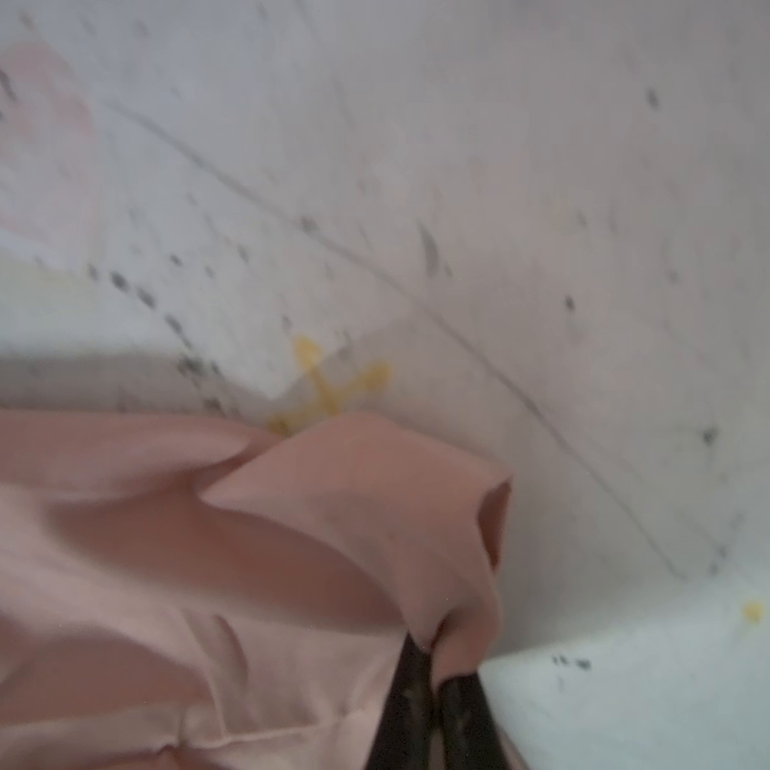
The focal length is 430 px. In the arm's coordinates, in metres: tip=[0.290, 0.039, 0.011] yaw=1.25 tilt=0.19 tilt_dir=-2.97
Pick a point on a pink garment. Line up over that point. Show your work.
Pink garment: pixel (115, 589)
Where the gripper would land: (432, 641)
Offset right in the picture: about -0.065 m
Offset up in the picture: about 0.015 m
Picture right, in the arm's axes = (cos(yaw), sin(yaw)) = (cos(1.25), sin(1.25)) = (0.315, 0.949)
Picture up, in the arm's axes = (-sin(yaw), cos(yaw)) = (-0.949, 0.315)
Move = offset right * picture right + offset up * picture up = -0.065 * (0.315, 0.949) + 0.015 * (-0.949, 0.315) = (-0.035, -0.057) m
Target = tip + move = (0.290, 0.039) + (-0.035, -0.057) = (0.255, -0.018) m
Length of the move = sqrt((-0.035)^2 + (-0.057)^2) = 0.067 m
Lined up to begin with (within 0.02 m)? 0.067 >= 0.02, so no
